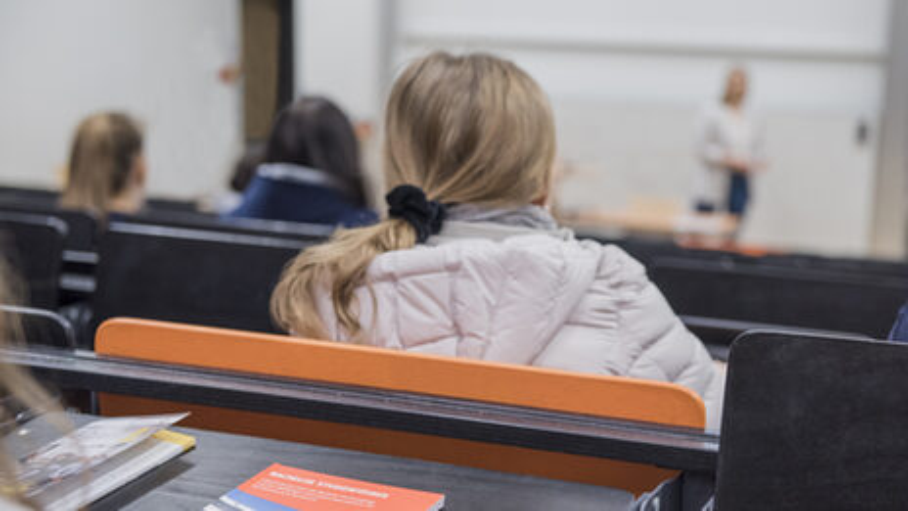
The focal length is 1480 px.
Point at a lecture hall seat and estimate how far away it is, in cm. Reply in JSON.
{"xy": [402, 378], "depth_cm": 131.7}
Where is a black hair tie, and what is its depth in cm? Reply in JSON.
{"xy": [415, 210], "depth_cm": 151.6}
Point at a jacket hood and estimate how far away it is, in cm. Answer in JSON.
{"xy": [476, 294], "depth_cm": 143.1}
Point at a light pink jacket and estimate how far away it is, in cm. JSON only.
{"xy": [531, 308], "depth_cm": 141.7}
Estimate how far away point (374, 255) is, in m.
1.481
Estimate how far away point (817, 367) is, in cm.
115.0
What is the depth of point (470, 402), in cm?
129.7
